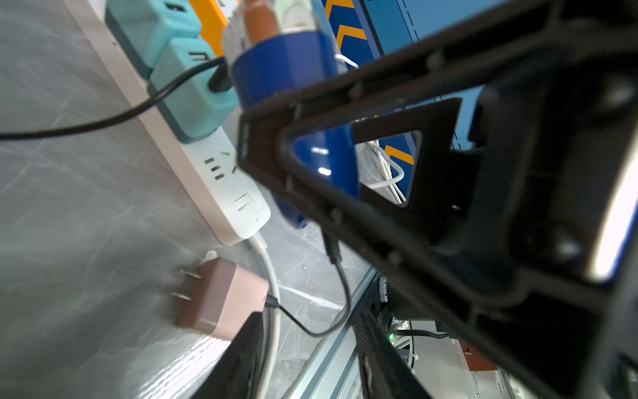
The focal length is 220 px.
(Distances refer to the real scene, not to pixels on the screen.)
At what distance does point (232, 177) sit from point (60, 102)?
10.3cm

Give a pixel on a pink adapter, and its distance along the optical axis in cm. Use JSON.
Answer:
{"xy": [221, 303], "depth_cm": 14.2}

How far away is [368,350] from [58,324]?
144 millimetres

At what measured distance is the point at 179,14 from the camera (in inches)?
4.80

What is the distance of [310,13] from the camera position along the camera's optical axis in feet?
0.198

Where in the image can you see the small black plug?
(331,250)

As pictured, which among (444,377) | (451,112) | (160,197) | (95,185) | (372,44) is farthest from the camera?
(372,44)

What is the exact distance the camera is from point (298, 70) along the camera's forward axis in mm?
59

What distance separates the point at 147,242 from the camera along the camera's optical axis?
0.465ft

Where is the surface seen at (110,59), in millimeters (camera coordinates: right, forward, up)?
(-133, 147, 85)

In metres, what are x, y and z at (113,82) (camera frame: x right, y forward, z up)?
(-0.136, 0.154, 0.074)

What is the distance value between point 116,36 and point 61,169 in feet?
0.262

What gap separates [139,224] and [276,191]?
132 millimetres

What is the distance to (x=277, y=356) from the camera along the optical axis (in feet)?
0.618

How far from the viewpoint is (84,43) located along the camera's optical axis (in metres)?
0.147

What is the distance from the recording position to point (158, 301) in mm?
138

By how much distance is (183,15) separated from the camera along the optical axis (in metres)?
0.123

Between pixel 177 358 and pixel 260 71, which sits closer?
pixel 260 71

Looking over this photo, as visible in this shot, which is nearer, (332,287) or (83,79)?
(83,79)
